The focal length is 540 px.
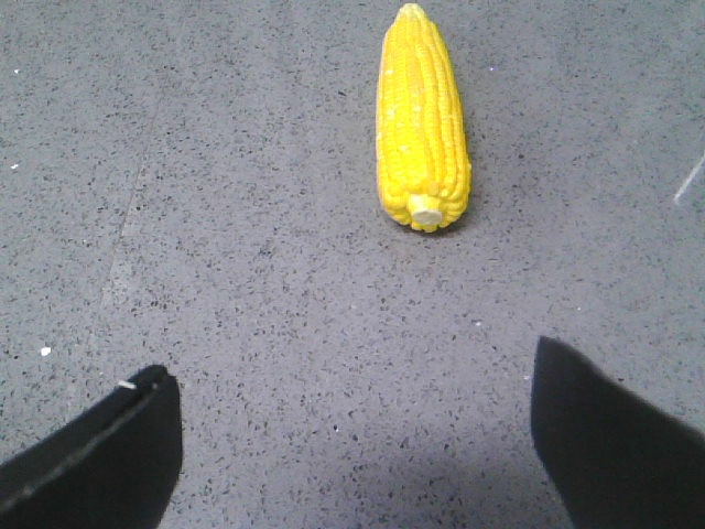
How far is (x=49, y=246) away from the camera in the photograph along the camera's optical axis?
307mm

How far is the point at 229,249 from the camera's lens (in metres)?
0.304

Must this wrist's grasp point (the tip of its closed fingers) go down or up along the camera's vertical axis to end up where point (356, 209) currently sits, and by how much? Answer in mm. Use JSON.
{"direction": "up", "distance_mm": 56}

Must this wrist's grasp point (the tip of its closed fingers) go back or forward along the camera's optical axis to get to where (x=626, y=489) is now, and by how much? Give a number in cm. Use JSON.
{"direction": "back", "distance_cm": 3.4}

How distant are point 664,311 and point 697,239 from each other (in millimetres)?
53

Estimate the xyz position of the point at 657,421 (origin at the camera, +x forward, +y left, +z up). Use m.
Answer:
(0.084, -0.047, -0.026)

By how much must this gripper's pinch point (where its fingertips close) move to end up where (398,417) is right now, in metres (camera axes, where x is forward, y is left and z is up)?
(0.138, -0.020, -0.045)

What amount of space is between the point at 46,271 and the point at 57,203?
47mm

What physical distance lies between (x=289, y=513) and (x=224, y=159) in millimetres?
206

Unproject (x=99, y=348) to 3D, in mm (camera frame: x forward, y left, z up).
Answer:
(275, 125, -49)

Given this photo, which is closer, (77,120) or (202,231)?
(202,231)

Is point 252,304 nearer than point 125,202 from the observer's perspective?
Yes

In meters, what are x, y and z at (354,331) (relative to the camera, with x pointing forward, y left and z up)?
(0.277, -0.003, -0.041)

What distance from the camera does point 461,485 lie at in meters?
0.239

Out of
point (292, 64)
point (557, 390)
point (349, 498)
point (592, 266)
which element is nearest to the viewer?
point (557, 390)

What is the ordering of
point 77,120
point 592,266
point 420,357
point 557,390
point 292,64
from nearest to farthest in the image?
point 557,390, point 420,357, point 592,266, point 77,120, point 292,64

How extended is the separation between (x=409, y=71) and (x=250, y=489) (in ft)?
0.776

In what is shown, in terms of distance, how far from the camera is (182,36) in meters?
0.402

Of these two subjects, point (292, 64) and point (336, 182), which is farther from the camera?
point (292, 64)

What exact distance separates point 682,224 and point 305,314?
217 millimetres

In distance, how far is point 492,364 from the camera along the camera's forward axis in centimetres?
26.7

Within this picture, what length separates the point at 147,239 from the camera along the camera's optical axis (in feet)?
1.013

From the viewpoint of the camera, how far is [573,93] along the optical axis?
14.35 inches

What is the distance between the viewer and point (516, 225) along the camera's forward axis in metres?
0.310

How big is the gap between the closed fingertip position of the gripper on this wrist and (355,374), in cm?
15.2

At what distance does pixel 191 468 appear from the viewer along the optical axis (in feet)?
0.801

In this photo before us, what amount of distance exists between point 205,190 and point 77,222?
74mm
